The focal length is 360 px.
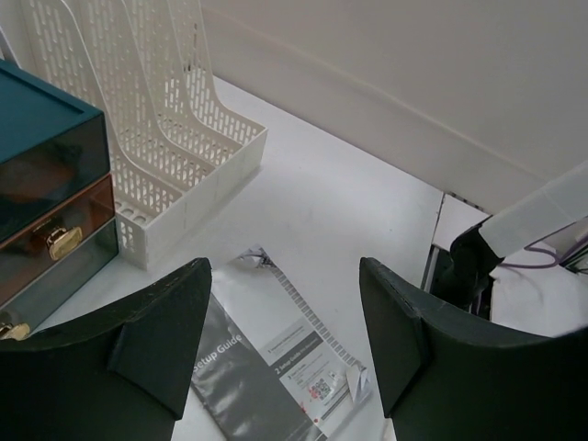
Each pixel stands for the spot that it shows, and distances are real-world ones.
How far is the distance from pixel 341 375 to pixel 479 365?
1.471 ft

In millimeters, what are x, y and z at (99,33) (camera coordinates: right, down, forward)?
(-278, -271, 501)

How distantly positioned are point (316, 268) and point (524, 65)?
1.724ft

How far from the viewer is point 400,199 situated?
0.781 meters

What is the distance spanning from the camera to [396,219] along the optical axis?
0.734 m

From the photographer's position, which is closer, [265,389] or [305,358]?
[265,389]

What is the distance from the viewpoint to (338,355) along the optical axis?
0.482 m

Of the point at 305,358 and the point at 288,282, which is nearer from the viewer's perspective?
the point at 305,358

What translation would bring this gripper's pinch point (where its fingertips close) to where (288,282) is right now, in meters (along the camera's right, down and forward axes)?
(-0.007, 0.066, 0.370)

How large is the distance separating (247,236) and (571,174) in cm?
45.2

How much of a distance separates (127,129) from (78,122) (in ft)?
0.947

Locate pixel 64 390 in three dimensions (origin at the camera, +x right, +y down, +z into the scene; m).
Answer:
(-0.038, 0.027, 0.058)

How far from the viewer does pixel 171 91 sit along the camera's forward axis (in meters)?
0.613

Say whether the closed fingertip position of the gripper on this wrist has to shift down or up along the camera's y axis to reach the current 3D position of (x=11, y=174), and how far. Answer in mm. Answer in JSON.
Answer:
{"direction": "up", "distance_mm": 57}

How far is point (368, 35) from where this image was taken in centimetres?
72.7

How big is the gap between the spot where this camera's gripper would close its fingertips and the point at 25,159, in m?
0.266

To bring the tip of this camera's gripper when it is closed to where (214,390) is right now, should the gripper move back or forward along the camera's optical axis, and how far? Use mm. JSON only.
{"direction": "forward", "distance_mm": 269}

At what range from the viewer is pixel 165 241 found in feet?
1.683

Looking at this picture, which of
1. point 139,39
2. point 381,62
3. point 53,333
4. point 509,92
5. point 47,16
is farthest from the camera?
point 381,62

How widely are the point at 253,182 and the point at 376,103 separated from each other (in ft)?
1.119

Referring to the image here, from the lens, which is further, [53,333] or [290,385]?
[290,385]

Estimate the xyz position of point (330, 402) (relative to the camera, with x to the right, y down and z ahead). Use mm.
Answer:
(41, 217, 439)

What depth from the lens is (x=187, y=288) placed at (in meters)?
0.120

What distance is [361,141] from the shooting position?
34.15 inches

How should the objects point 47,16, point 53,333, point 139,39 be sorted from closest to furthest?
point 53,333 → point 47,16 → point 139,39

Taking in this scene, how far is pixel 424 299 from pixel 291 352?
40.3 centimetres

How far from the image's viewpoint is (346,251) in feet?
2.086
